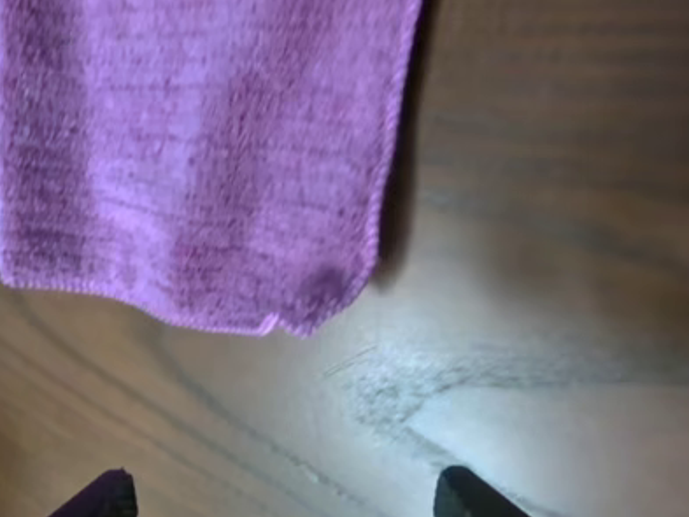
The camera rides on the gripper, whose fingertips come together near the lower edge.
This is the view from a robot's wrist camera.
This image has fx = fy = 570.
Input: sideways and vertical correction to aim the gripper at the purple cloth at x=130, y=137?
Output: 49 millimetres left / 43 millimetres up
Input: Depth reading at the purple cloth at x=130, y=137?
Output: 186 millimetres
